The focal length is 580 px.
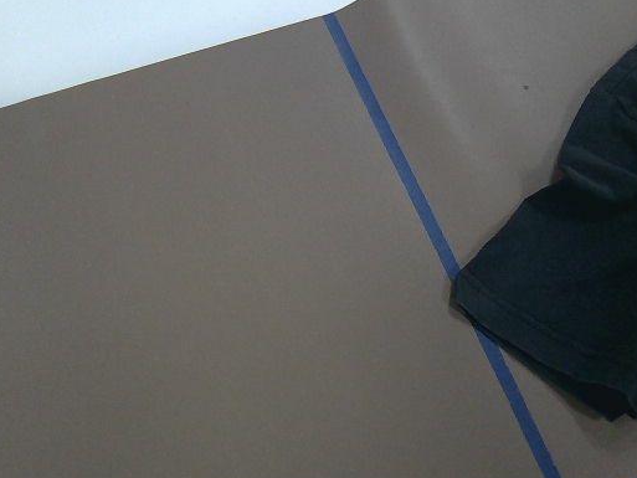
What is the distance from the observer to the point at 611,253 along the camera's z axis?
40.4 cm

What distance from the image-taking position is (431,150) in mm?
431

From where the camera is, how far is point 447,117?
44.1 centimetres

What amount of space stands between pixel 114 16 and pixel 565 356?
51.0cm

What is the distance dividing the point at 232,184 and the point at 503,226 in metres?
0.20

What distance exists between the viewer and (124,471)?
0.35 metres

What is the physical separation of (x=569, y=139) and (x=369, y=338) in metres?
0.21

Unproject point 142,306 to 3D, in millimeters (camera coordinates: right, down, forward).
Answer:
(-117, 45, 384)

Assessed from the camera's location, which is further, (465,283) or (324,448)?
(465,283)

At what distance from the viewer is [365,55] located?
45.6 centimetres

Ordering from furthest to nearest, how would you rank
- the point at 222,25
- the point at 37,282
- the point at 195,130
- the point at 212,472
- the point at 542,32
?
the point at 222,25 → the point at 542,32 → the point at 195,130 → the point at 37,282 → the point at 212,472

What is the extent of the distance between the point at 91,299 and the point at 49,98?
0.523 feet

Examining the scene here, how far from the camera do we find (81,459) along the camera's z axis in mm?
351

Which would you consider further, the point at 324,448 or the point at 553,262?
the point at 553,262

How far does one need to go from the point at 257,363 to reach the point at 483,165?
0.22 metres

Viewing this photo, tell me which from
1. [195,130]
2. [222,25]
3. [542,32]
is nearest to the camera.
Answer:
[195,130]

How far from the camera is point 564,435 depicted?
364mm

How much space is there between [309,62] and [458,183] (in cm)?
14.8

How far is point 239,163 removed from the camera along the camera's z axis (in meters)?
0.42

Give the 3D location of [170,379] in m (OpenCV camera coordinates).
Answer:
(-0.094, 0.090, 0.369)

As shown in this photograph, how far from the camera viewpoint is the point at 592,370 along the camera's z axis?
0.37 meters

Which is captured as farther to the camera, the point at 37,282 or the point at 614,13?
the point at 614,13

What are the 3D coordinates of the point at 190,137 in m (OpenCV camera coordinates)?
(-0.094, -0.075, 0.427)
